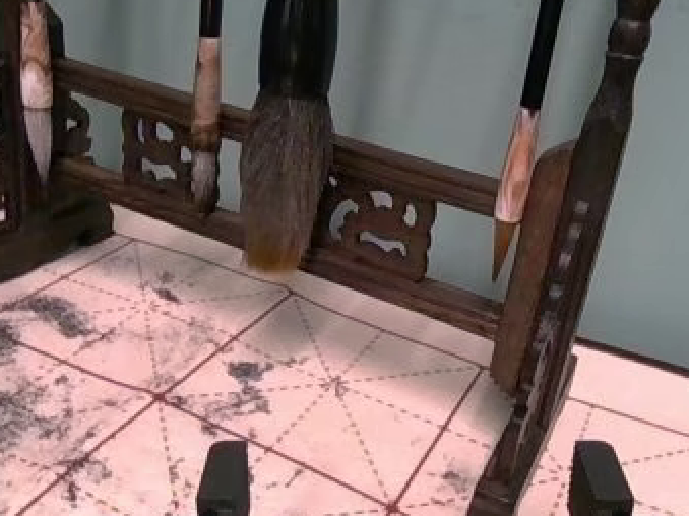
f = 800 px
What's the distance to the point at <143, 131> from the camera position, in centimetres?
Roughly 33.7 centimetres from the viewpoint.
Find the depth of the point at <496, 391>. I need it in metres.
Close to 0.345 metres.
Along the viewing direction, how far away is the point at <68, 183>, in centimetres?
Estimated at 36.4 centimetres.
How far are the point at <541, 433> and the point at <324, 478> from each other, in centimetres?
Looks like 7.8 centimetres.
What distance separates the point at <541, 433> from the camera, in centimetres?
About 27.8 centimetres from the camera.
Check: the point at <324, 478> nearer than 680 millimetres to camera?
Yes
